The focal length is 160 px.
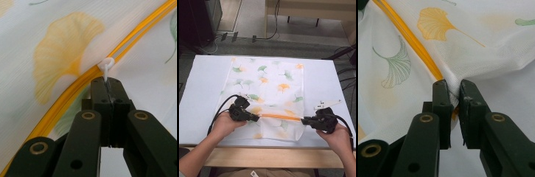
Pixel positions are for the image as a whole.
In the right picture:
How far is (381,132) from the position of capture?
16.7cm

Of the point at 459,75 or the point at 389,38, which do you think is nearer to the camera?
the point at 459,75

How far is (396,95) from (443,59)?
0.293 ft

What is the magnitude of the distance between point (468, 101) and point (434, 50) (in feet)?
0.194

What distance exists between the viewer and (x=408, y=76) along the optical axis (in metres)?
0.181

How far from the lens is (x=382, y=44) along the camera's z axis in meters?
0.200

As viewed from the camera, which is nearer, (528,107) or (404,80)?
(528,107)

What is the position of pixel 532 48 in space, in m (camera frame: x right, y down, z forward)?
(0.088, -0.041, 0.166)

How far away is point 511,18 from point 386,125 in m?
0.189

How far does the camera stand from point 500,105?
0.156 metres

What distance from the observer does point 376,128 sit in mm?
176

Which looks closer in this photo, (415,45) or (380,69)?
(415,45)

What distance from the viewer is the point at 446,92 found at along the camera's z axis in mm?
90

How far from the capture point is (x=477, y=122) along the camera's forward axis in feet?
0.255

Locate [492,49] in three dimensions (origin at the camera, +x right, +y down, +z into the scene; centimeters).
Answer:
(4.8, -4.1, 16.9)

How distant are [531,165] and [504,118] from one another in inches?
0.93

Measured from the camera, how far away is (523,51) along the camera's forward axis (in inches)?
6.48

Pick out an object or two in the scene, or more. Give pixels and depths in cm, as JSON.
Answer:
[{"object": "bag", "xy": [479, 55], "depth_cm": 15.2}]
